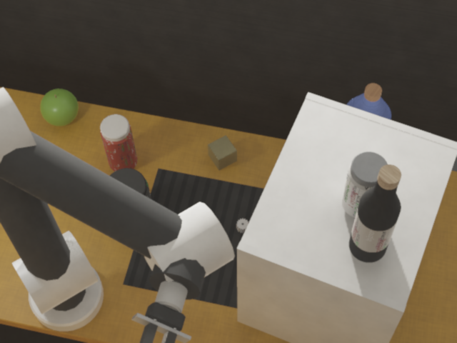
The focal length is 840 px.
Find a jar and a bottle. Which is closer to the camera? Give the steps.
Jar: at (118, 142), depth ≈ 168.5 cm
Bottle: at (376, 216), depth ≈ 118.9 cm
Compare the depths: 118.9 < 168.5
Answer: bottle
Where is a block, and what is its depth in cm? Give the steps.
Pixel: (222, 152)
Edge pixels: (215, 140), (229, 164)
Size in pixels = √((229 − 215)² + (164 − 140)²) = 28 px
Physical size ≈ 6.0 cm
Distance from the camera = focal length × physical size ÷ size in pixels = 840 × 6.0 ÷ 28 = 180.0 cm
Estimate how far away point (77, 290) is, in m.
1.528
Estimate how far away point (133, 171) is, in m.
1.654
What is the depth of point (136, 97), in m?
2.337
